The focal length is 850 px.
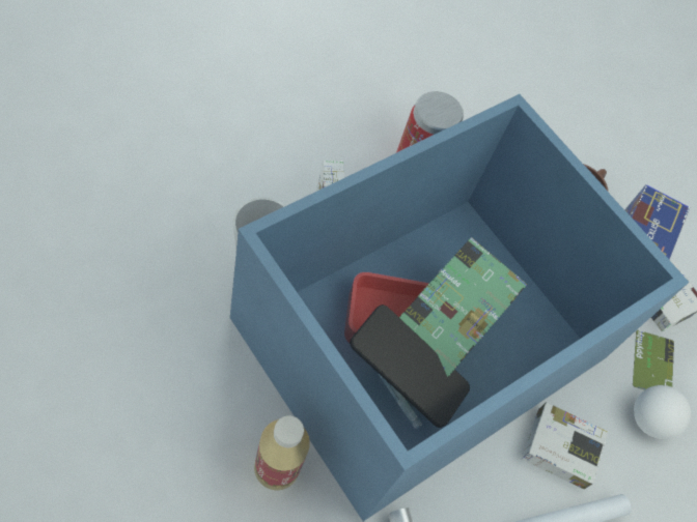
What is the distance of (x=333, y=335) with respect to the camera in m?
1.088

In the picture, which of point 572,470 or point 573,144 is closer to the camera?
point 572,470

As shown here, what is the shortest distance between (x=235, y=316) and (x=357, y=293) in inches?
6.61

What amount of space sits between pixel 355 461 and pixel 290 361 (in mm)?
129

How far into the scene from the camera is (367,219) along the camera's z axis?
1.048m

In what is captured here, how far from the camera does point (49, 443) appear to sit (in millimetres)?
967

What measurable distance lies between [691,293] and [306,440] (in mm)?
601

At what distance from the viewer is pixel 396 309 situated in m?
1.118

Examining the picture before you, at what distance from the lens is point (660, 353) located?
1.157 meters

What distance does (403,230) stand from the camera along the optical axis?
1.162m

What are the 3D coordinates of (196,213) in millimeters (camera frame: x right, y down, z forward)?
(-205, -64, 1146)

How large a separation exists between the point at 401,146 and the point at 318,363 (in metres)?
0.441

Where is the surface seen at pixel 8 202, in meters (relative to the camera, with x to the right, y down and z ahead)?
(-0.446, -0.077, 1.108)

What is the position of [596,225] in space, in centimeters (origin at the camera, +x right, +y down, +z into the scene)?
(29.5, -4.2, 101.7)

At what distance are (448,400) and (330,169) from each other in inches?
13.56

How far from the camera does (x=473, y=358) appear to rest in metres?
1.105

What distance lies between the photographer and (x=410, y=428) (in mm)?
1044

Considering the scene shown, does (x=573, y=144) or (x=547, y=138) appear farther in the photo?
(x=573, y=144)

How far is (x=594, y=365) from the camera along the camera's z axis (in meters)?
1.123

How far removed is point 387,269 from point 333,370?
1.093 ft
